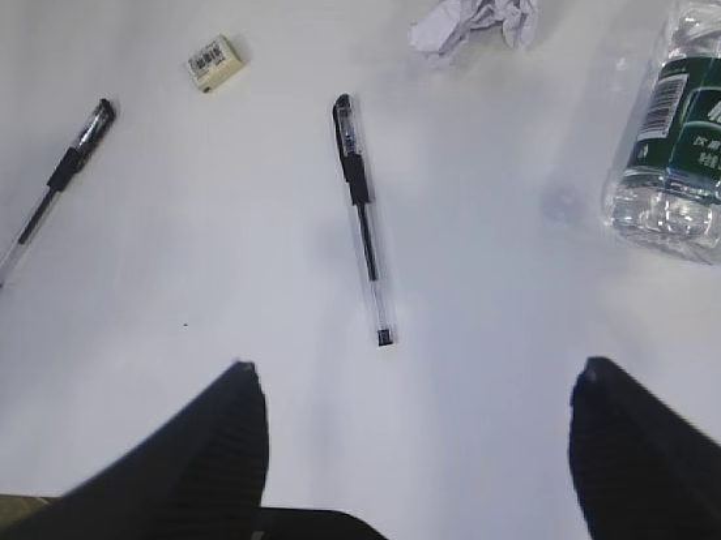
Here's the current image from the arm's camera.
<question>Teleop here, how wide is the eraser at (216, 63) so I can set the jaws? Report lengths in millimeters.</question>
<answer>33</answer>
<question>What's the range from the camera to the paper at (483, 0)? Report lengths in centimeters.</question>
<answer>33.8</answer>
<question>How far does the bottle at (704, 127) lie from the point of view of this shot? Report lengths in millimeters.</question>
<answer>280</answer>
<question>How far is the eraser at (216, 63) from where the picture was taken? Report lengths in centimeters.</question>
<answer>40.6</answer>
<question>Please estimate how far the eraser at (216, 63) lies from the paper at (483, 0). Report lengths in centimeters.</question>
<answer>17.6</answer>
